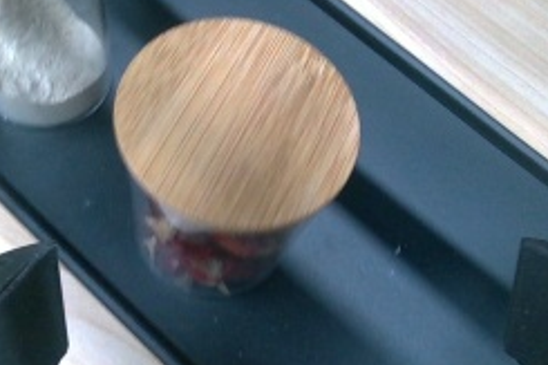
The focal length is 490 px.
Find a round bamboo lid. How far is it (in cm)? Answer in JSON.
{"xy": [235, 122], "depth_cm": 13.3}
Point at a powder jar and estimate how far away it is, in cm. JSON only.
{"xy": [23, 32], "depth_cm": 16.6}
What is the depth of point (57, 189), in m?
0.208
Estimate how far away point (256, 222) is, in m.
0.123
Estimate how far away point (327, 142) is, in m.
0.134
